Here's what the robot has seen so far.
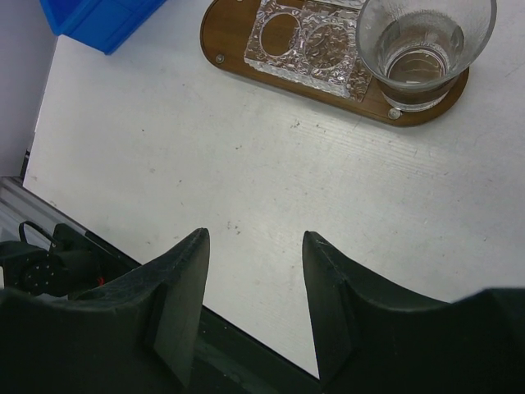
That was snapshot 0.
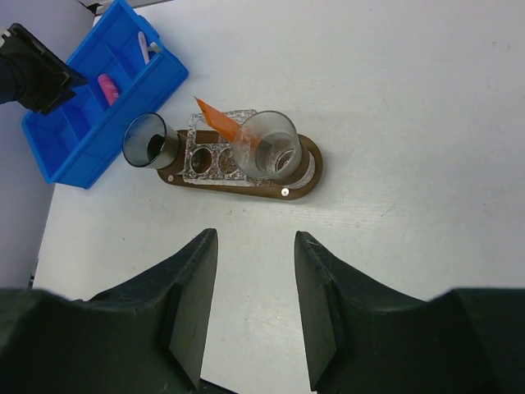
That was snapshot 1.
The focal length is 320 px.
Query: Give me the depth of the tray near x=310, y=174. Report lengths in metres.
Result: Looks like 0.45 m.
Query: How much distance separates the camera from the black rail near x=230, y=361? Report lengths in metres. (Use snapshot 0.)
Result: About 0.42 m from the camera.
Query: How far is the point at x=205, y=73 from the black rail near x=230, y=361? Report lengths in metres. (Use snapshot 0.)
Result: About 0.38 m, straight-line.
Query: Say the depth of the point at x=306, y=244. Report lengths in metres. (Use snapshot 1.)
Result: About 0.12 m.
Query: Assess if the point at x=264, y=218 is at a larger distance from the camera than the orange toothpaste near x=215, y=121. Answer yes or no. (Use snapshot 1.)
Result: Yes.
